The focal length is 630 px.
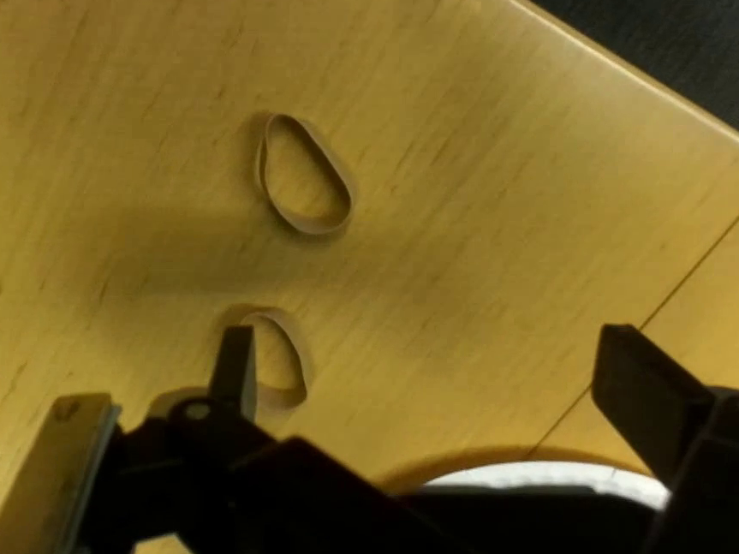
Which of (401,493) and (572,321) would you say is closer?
(572,321)

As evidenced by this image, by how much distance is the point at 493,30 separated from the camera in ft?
0.765

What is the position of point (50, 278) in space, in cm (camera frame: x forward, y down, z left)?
(27.3, 0.1, 14.4)

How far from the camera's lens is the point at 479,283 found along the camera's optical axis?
0.266 m

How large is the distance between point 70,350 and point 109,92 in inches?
4.81

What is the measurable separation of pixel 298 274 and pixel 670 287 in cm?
15.1

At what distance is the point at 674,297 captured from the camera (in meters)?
0.265

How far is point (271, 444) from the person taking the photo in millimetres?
97

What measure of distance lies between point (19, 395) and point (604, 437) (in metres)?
0.277

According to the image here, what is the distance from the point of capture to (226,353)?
5.40 inches

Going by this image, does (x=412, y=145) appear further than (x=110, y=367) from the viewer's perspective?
No

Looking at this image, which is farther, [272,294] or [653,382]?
[272,294]

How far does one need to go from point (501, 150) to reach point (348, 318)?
94mm

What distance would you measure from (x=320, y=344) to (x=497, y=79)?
13.1 cm

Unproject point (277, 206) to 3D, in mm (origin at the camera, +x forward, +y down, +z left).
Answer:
(255, -29, 38)

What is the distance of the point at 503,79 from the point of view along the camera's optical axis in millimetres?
239

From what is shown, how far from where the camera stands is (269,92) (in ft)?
0.795

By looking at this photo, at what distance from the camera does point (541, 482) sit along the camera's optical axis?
0.290 metres

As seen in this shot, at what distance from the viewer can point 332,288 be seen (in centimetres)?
26.9

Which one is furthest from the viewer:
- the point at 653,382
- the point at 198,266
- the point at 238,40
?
the point at 198,266

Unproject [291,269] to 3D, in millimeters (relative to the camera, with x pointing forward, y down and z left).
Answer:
(267, -3, 34)

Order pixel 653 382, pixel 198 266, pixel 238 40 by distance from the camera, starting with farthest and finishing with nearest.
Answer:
pixel 198 266 → pixel 238 40 → pixel 653 382

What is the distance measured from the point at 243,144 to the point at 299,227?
0.040 metres
